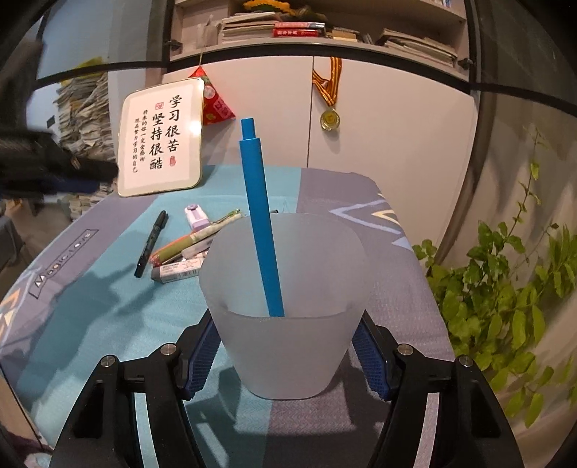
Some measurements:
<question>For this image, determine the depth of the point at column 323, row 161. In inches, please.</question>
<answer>roughly 25.6 in</answer>
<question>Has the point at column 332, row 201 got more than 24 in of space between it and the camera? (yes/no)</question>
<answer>no</answer>
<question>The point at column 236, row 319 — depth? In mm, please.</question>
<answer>roughly 73 mm</answer>
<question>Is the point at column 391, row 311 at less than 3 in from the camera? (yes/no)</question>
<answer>no</answer>
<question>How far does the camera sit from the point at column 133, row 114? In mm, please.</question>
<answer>roughly 337 mm</answer>
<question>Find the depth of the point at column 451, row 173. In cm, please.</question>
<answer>roughly 57.0 cm</answer>
